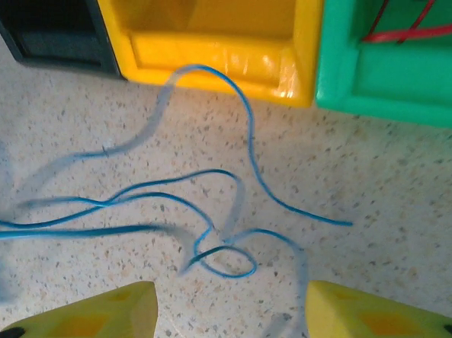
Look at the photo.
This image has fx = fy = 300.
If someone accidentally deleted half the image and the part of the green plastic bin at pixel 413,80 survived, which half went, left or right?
left
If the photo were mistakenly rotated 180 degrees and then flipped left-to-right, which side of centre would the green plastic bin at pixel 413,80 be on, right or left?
right
